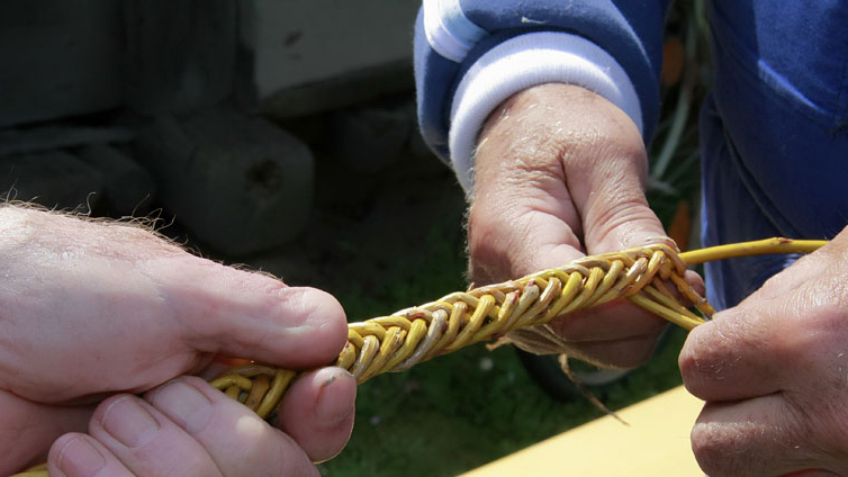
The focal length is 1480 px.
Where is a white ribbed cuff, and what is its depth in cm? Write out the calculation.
Pixel: (525, 74)
Endpoints: (451, 115), (611, 56)
Span in pixels = √((611 - 451)² + (115 - 56)²) = 171 px
Physical span ≈ 7.5 cm
Distance from the camera = focal length × physical span / span in pixels = 1480 × 7.5 / 171 = 64.9 cm
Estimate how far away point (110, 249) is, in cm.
53.0
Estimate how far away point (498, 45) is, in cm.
66.2
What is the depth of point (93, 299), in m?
0.516
